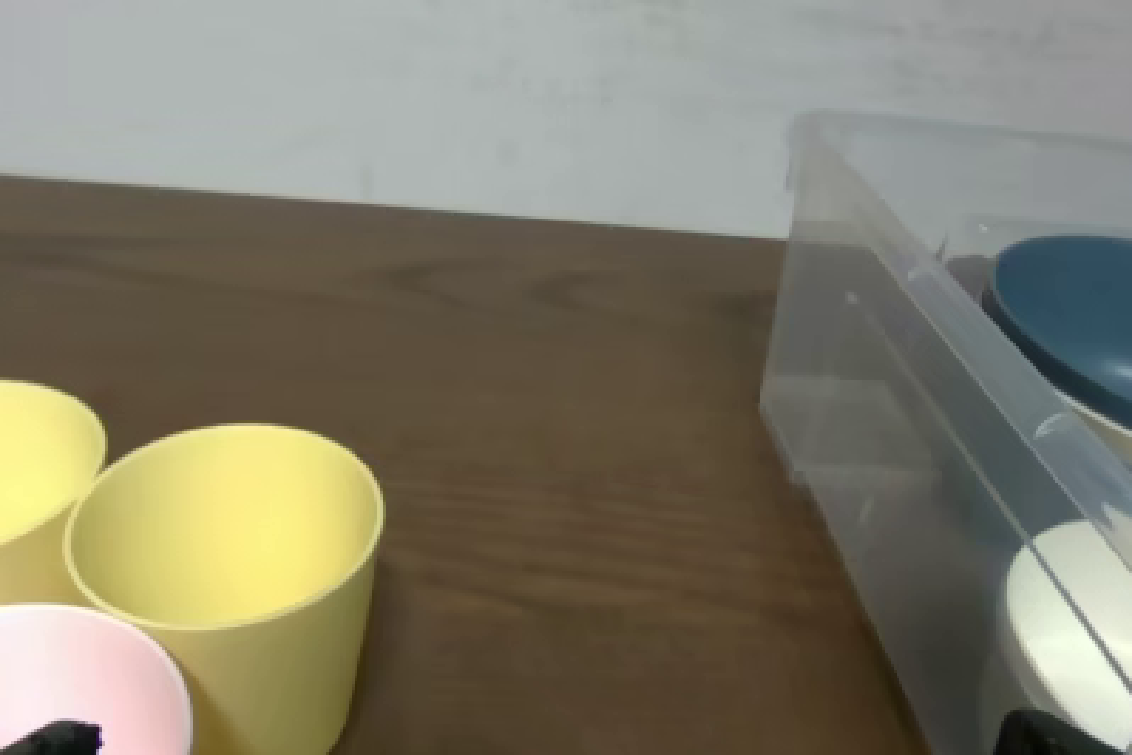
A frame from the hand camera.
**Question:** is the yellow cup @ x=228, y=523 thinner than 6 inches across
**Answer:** yes

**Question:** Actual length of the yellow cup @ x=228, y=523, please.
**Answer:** 10 centimeters

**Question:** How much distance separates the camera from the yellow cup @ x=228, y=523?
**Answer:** 27 centimeters

